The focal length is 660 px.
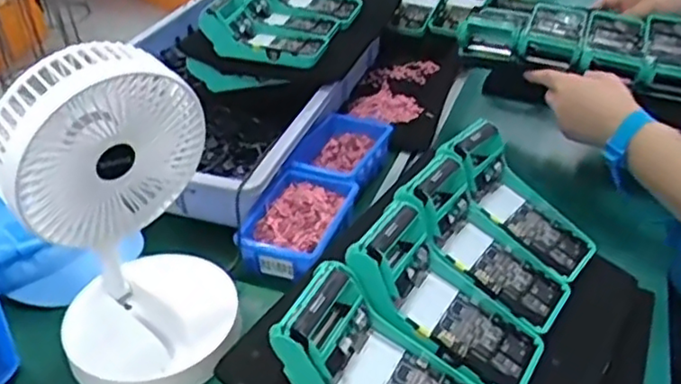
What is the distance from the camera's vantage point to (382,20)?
1.058 metres

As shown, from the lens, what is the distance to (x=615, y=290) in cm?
63.2

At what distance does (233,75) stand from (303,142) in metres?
0.186

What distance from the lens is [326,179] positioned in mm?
787

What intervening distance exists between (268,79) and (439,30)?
317 millimetres

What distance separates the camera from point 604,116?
0.738m

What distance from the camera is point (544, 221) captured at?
0.653 metres

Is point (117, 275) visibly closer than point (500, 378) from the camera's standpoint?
No

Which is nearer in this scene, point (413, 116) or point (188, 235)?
point (188, 235)

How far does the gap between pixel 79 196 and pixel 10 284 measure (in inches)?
8.28

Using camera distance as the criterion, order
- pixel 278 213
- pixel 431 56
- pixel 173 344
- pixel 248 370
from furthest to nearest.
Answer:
pixel 431 56
pixel 278 213
pixel 173 344
pixel 248 370

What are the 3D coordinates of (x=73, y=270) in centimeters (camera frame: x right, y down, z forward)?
(-27.0, 8.0, 66.3)

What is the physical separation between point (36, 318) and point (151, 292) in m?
0.116

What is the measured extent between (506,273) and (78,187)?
14.66 inches

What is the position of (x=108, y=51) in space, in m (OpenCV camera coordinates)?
(-0.169, -0.102, 0.477)

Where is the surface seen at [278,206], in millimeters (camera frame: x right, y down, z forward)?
(-71, 17, 759)

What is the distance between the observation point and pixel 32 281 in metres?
0.657

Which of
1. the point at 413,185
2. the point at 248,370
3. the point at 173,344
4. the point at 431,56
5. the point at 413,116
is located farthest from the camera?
the point at 431,56

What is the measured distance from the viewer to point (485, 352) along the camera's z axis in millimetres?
530

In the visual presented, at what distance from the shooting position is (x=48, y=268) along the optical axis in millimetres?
660

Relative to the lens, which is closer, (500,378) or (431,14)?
(500,378)

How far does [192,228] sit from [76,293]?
168 millimetres

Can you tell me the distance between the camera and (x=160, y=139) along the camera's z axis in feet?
1.820
